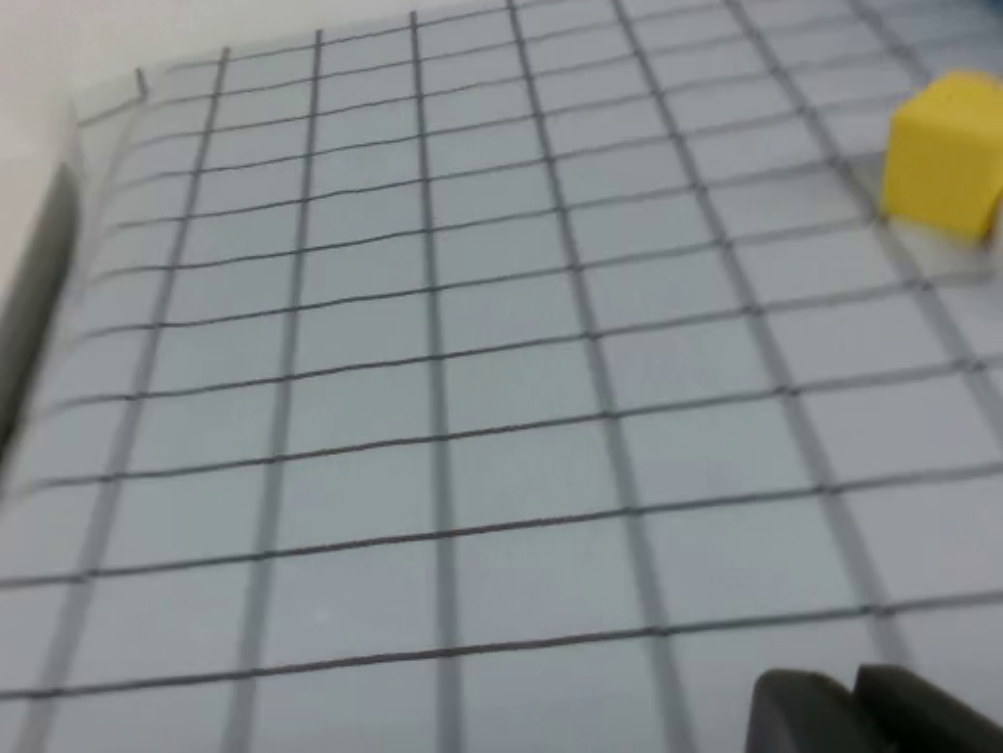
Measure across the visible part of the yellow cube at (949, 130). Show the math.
Actual size ≈ 4.8 cm
Edge pixels: (937, 227), (957, 73)
Size in the image = √((957 − 937)² + (227 − 73)²) = 155 px
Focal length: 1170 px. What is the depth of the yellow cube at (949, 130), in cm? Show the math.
Distance from the camera = focal length × actual size ÷ size in the image = 1170 × 4.8 ÷ 155 = 36.2 cm
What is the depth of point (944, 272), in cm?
37.8
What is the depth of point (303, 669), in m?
0.296
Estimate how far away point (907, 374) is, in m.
0.345
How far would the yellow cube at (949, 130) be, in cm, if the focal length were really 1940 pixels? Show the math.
Distance from the camera = focal length × actual size ÷ size in the image = 1940 × 4.8 ÷ 155 = 60.1 cm
